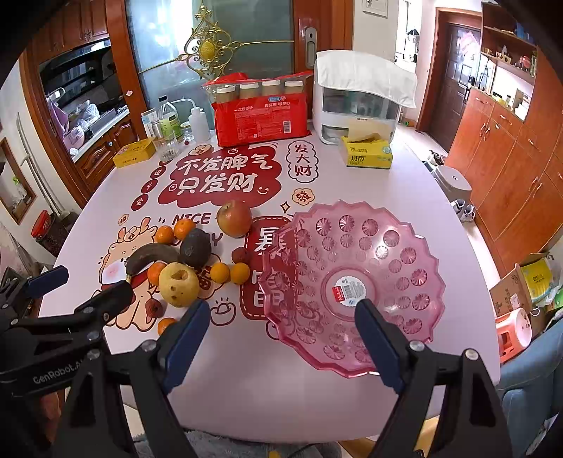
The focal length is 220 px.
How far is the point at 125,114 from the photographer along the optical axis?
4.180 feet

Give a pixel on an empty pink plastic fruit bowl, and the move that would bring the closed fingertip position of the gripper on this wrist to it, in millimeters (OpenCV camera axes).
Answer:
(352, 282), offset (115, 29, 209)

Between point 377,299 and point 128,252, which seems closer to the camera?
point 377,299

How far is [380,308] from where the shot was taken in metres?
0.305

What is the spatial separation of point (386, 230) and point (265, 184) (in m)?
0.293

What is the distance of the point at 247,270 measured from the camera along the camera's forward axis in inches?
13.36

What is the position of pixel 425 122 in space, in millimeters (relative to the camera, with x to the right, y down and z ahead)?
(2136, -1790, 2293)

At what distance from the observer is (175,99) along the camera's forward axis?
2.067 feet

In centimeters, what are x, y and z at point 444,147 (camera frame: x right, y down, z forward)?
(220.6, -129.2, 209.0)

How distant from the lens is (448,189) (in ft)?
3.411

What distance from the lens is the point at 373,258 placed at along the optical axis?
0.351m

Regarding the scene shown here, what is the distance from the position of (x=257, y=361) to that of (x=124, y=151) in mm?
858

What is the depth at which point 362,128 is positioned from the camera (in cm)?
48.4

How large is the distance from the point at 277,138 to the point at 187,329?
64.8 centimetres

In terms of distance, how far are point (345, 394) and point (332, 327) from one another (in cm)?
10.6

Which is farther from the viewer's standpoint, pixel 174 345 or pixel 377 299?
pixel 377 299

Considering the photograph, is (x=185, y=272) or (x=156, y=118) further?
(x=156, y=118)

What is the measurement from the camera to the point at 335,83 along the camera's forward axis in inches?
16.57
